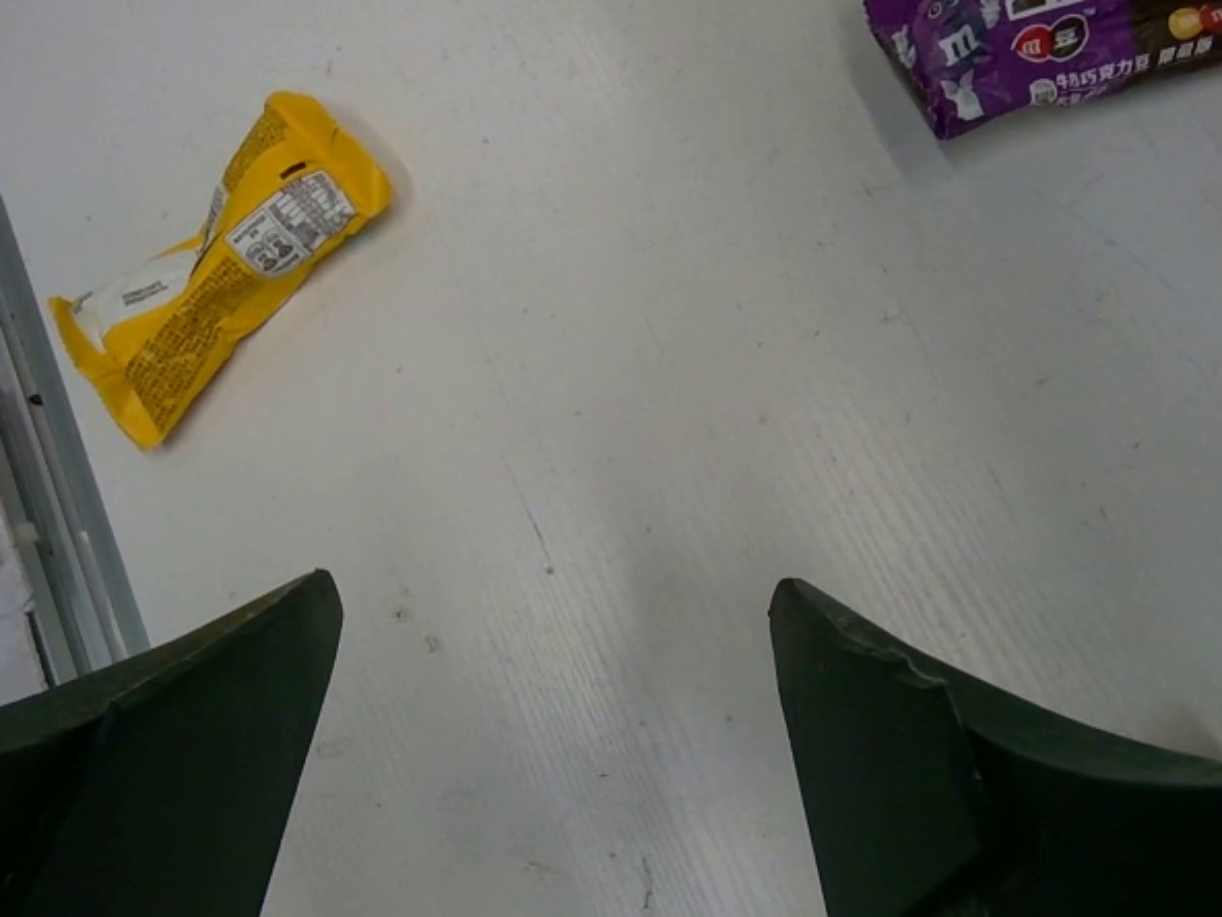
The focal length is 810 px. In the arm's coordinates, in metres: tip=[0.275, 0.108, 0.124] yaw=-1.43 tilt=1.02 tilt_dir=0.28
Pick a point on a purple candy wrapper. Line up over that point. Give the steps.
Purple candy wrapper: at (1020, 52)
Where the gripper would land: (645, 601)
Gap right in the picture ≈ 0.109 m
Gap up in the picture ≈ 0.148 m
Picture right, in the arm's axes = (cos(yaw), sin(yaw)) = (cos(-1.43), sin(-1.43)) = (0.140, -0.990)
Picture up, in the arm's axes = (-sin(yaw), cos(yaw)) = (0.990, 0.140)
Move = gap right * picture right + gap up * picture up = 0.109 * (0.140, -0.990) + 0.148 * (0.990, 0.140) = (0.162, -0.087) m
Target = tip + move = (0.275, 0.108) + (0.162, -0.087) = (0.437, 0.021) m
Distance to move = sqrt(0.162^2 + (-0.087)^2) = 0.184 m
Lined up before moving (within 0.02 m)? 0.184 >= 0.02, so no
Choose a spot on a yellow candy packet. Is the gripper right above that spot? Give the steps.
Yellow candy packet: at (215, 259)
Where the gripper would land: (645, 601)
Gap right in the picture ≈ -0.144 m
Gap up in the picture ≈ 0.116 m
Picture right, in the arm's axes = (cos(yaw), sin(yaw)) = (cos(-1.43), sin(-1.43)) = (0.140, -0.990)
Picture up, in the arm's axes = (-sin(yaw), cos(yaw)) = (0.990, 0.140)
Move = gap right * picture right + gap up * picture up = -0.144 * (0.140, -0.990) + 0.116 * (0.990, 0.140) = (0.095, 0.159) m
Target = tip + move = (0.275, 0.108) + (0.095, 0.159) = (0.370, 0.267) m
Distance to move = sqrt(0.095^2 + 0.159^2) = 0.185 m
Lined up (within 0.02 m)? 0.185 >= 0.02, so no
